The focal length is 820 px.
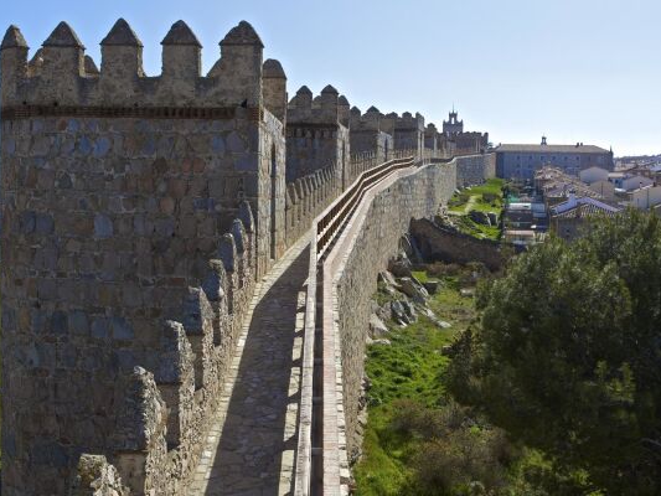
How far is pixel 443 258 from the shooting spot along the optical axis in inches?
1615

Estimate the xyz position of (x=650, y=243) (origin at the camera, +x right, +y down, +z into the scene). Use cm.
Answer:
(614, -8, 1574)

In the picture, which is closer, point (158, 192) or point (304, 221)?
point (158, 192)

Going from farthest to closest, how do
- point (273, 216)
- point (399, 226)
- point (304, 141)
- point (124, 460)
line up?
1. point (399, 226)
2. point (304, 141)
3. point (273, 216)
4. point (124, 460)

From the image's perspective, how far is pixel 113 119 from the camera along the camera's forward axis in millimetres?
10530

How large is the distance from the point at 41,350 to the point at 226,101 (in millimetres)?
3924

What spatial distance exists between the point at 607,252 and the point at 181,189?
1001cm

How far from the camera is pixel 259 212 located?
441 inches

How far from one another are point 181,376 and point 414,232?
3488cm

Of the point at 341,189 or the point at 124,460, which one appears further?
the point at 341,189

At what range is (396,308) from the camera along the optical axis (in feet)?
84.6

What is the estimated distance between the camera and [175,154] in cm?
1048

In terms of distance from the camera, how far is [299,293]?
37.6 feet

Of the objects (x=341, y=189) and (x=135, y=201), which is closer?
(x=135, y=201)

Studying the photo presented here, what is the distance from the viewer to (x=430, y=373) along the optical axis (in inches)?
834

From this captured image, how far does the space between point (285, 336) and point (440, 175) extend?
1873 inches

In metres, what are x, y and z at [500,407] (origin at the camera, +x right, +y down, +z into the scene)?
(2.98, 2.79, 14.38)

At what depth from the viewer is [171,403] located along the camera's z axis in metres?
6.86

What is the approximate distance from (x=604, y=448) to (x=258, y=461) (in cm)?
777

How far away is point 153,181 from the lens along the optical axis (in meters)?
10.4

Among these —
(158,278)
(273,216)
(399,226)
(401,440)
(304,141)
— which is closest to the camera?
(158,278)

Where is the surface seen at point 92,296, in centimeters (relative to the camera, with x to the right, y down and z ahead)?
(-297, 61, 1023)

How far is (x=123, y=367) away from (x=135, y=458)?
425 cm
